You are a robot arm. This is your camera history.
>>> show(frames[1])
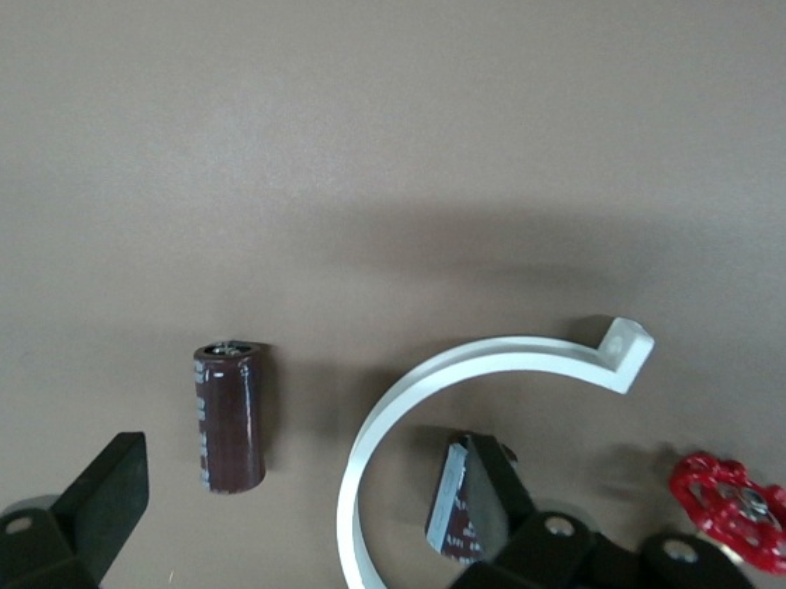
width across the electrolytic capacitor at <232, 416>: 0.028 metres.
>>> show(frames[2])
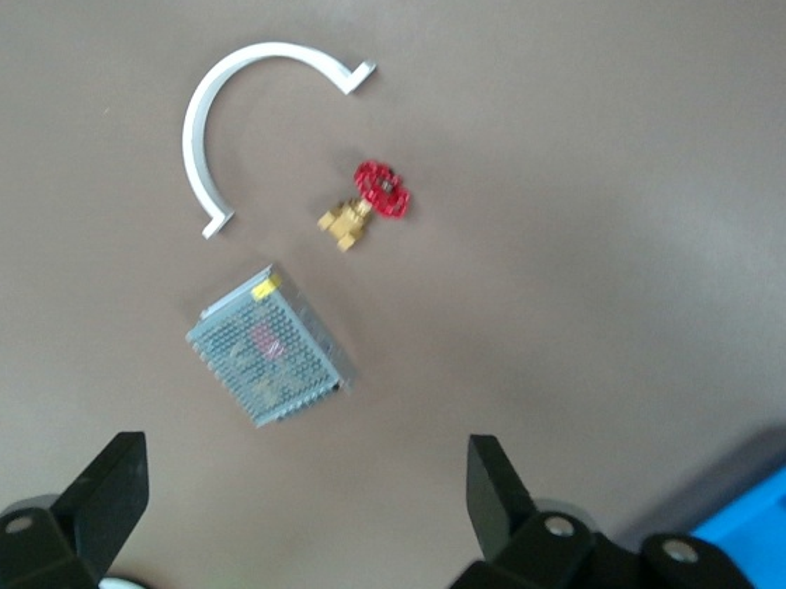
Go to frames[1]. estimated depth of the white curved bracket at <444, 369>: 0.226 metres.
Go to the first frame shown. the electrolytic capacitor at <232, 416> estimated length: 0.066 metres.
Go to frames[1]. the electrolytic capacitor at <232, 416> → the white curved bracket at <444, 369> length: 0.094 metres.
